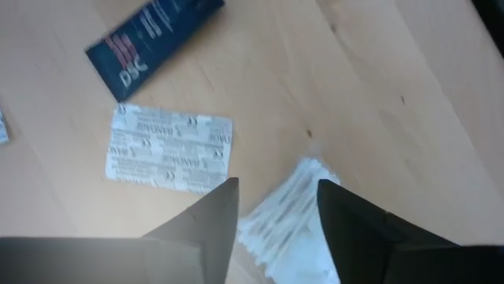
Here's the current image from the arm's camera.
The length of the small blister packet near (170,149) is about 89mm.
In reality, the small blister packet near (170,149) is 55mm wide.
